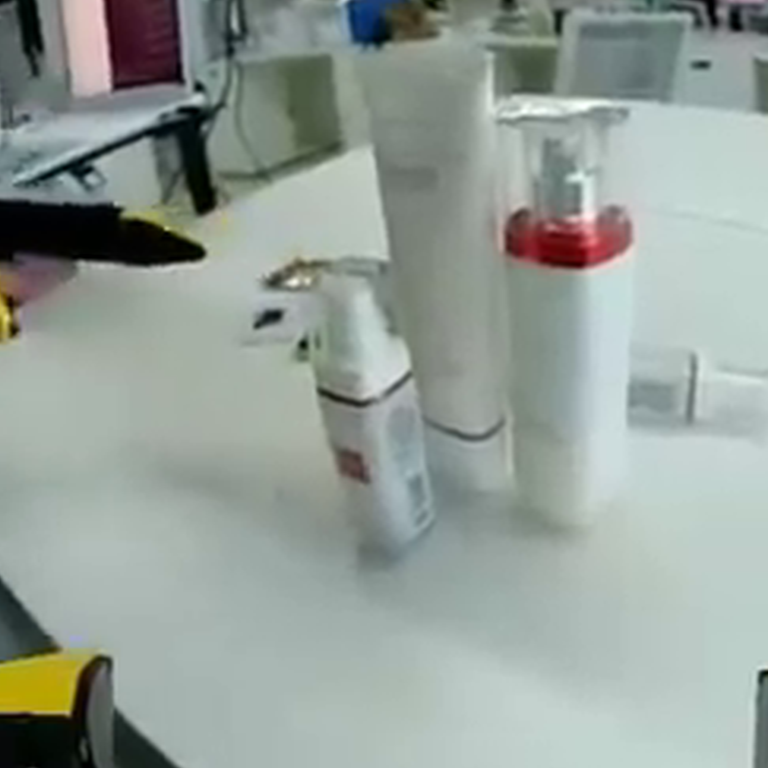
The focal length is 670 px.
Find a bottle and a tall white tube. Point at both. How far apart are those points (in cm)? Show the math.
Bottle: pixel (567, 244), depth ≈ 20.8 cm
Tall white tube: pixel (425, 93), depth ≈ 21.9 cm
Difference in the image plane ≈ 7.2 cm
Depth difference = 21.9 - 20.8 = 1.1 cm
Total distance = √(difference in the image plane² + depth difference²) = √(7.2² + 1.1²) = 7.3 cm
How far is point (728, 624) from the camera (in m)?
0.215
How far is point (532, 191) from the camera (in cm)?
21.4
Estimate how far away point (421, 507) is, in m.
0.260
